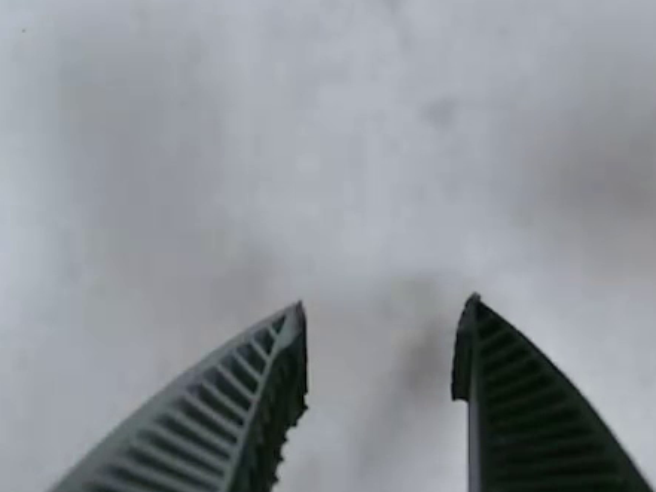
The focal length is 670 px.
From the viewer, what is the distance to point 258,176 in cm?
18.3

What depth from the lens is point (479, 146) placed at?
16.1 cm

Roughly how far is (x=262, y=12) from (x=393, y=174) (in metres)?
0.060

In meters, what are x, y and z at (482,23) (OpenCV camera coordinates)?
(0.038, -0.055, 0.162)

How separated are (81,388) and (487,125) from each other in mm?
137

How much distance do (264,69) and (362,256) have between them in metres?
0.058

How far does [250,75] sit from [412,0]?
48mm

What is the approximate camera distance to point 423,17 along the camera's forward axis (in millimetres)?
167

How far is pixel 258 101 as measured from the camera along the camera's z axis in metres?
0.183

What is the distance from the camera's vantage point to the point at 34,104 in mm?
207

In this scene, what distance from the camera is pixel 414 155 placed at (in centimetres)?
16.7

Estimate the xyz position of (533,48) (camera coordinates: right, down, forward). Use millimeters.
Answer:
(49, -48, 158)

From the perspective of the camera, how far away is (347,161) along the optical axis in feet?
0.569

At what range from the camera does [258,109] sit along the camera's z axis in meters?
0.183

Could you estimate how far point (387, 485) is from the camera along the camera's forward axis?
170mm

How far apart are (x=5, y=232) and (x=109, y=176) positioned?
1.61 inches

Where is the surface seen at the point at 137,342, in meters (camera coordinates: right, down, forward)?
(-0.054, 0.028, 0.196)

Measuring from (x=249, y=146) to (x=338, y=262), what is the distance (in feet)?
0.134
